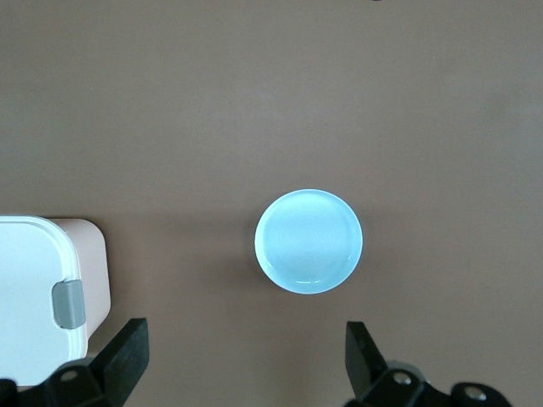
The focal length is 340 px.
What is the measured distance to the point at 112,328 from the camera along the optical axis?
0.612m

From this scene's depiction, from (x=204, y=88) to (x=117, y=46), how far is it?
157 millimetres

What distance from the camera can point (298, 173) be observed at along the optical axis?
0.577 meters

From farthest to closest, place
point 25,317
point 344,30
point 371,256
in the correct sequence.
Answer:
point 371,256
point 344,30
point 25,317

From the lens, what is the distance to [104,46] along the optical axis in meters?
0.551

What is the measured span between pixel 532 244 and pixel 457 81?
0.318m

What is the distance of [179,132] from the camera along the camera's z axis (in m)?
0.567

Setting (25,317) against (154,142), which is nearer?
(25,317)

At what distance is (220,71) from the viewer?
555 mm

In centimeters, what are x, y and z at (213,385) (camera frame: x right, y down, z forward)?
(-10.9, 34.2, 62.6)

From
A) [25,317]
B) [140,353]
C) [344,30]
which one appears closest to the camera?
[140,353]

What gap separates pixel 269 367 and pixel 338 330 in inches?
5.71

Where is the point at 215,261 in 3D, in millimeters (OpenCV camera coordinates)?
(-98, 102, 596)

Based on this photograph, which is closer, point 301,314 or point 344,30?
point 344,30

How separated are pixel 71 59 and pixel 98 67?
1.81 inches

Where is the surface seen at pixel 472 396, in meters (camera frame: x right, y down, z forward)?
(0.056, 0.054, 0.093)

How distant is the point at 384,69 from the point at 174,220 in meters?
0.435

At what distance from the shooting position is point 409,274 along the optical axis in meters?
0.598

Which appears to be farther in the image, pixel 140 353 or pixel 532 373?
pixel 532 373

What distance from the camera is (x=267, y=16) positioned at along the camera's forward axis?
544 millimetres

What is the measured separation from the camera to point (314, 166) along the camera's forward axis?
22.63 inches

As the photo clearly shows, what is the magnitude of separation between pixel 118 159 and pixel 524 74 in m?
0.695

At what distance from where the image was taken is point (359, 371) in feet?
0.412
